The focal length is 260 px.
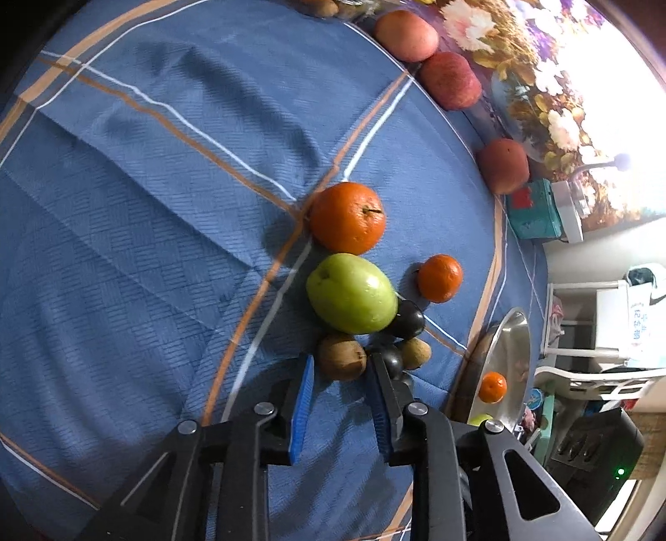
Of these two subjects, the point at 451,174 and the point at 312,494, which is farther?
the point at 451,174

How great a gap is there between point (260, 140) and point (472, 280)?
224mm

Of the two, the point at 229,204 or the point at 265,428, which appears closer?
the point at 265,428

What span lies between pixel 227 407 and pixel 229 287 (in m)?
0.059

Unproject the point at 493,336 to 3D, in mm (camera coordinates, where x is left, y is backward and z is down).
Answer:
(-150, -210, 43)

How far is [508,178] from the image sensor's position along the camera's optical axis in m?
0.245

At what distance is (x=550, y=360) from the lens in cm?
55.4

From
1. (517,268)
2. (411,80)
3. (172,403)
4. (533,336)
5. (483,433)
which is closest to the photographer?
(483,433)

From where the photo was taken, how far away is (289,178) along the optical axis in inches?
5.01

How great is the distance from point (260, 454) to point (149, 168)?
126 mm

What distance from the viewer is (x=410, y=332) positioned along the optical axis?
0.514 feet

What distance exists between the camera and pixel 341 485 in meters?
0.145

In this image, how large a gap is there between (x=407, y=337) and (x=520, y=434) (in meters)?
0.512

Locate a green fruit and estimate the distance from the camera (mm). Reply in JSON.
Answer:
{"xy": [351, 293], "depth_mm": 113}

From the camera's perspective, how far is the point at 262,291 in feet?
0.395

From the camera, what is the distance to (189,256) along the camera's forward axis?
0.329ft

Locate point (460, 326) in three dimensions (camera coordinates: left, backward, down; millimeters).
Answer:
(-118, -223, 33)

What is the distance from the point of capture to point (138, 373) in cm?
8.5
